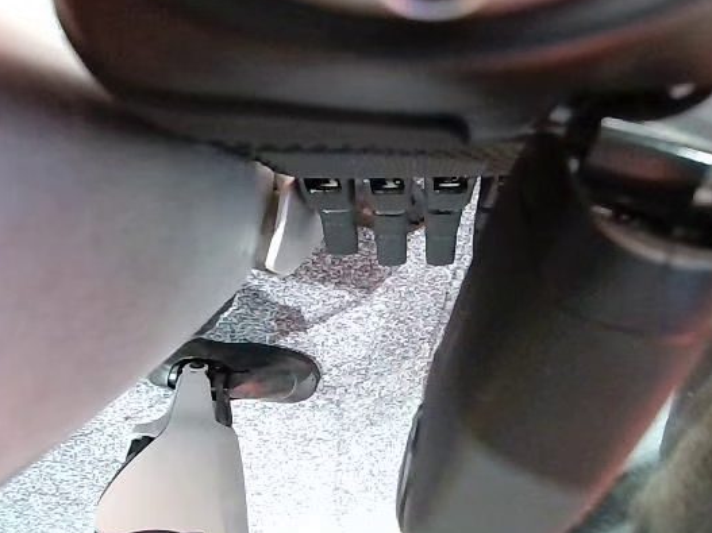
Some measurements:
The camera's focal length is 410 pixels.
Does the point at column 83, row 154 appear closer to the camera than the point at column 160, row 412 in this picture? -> yes
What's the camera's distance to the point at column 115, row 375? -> 87 mm
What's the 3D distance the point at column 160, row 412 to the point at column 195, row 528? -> 356 mm
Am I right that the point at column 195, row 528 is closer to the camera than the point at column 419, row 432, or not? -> no
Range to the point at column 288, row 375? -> 550 mm
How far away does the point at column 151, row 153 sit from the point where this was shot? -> 78 mm
